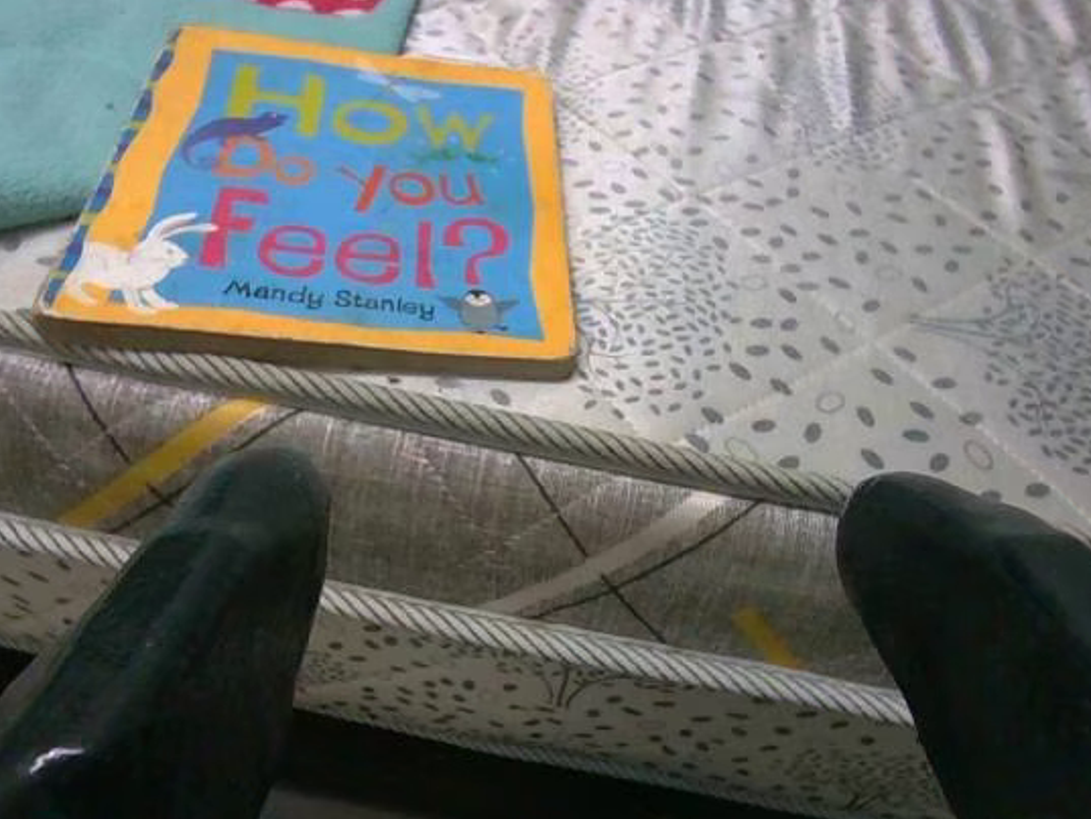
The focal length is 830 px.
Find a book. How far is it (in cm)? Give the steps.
Pixel: (303, 200)
Opposite edges: (103, 181), (560, 221)
Apparent size = √((560 − 103)² + (221 − 181)²) = 459 px
Physical size ≈ 17.0 cm
Distance = focal length × physical size ÷ apparent size = 830 × 17.0 ÷ 459 = 30.7 cm
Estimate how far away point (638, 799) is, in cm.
40.5
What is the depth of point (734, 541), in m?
0.261
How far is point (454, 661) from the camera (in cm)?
32.4
